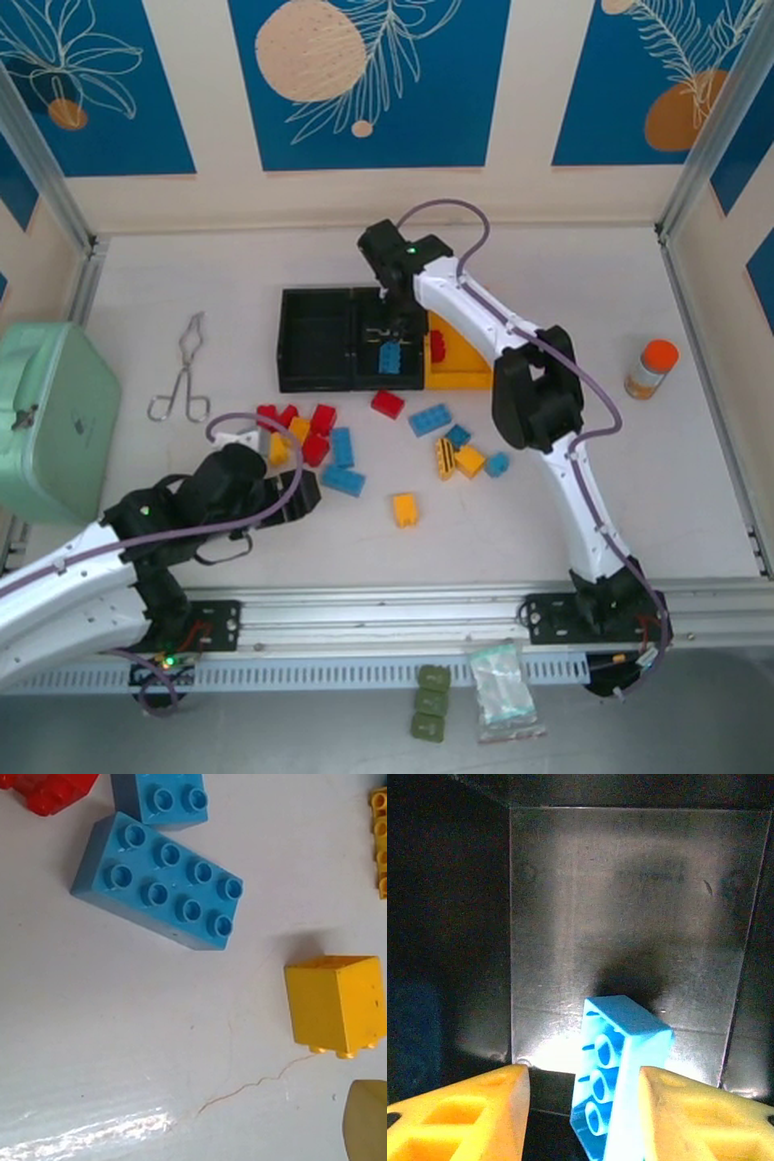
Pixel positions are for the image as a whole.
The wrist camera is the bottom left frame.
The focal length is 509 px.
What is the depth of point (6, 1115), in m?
0.175
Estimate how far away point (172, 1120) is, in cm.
21.0
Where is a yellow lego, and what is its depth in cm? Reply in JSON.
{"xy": [336, 1004], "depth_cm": 22.6}
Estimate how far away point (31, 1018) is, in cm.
18.2
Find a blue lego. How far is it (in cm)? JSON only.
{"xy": [159, 878], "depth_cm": 19.0}
